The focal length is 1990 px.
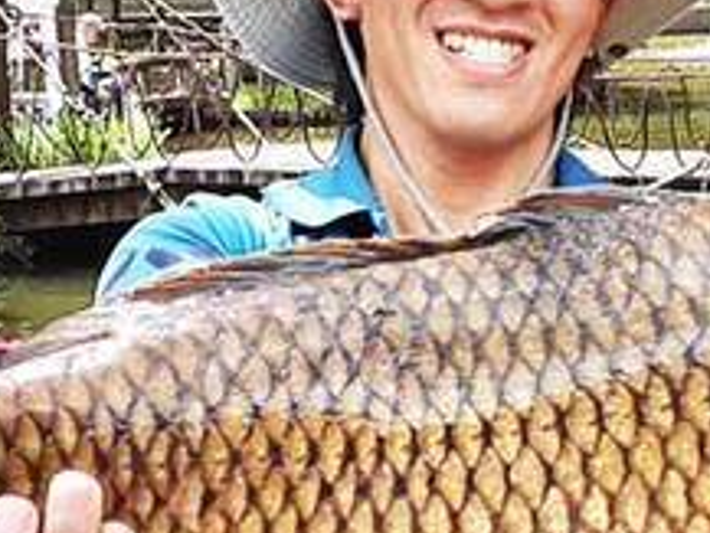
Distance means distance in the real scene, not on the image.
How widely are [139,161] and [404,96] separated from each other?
10.8 m

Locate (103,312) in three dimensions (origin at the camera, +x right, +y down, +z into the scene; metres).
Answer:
(-0.19, 0.04, 1.55)

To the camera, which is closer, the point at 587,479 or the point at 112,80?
the point at 587,479

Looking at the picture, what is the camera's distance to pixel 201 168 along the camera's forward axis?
39.5 ft

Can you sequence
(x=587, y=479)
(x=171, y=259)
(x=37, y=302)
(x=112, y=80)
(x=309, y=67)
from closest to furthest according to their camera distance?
(x=587, y=479) < (x=171, y=259) < (x=309, y=67) < (x=37, y=302) < (x=112, y=80)

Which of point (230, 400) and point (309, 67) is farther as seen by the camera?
point (309, 67)

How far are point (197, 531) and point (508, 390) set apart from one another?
253 mm

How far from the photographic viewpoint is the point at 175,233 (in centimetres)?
181

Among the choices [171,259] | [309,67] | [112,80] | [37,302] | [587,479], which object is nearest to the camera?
[587,479]

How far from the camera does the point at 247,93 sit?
60.5 ft

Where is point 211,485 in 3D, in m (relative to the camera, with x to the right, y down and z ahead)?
(-0.11, 0.16, 1.48)

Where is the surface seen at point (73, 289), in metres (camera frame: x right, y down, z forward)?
(-1.65, 0.13, 11.73)

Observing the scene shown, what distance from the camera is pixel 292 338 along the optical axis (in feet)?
4.94

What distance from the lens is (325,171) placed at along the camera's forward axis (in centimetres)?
197

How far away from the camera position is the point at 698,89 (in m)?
21.1

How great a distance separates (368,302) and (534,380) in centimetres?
14

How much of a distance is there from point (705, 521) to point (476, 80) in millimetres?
507

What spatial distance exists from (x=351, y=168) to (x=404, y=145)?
0.07 m

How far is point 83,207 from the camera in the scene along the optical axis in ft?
39.5

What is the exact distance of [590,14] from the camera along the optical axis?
187 centimetres

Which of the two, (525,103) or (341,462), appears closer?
(341,462)

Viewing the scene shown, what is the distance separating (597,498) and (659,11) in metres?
0.77

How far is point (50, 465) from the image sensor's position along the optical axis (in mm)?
1471
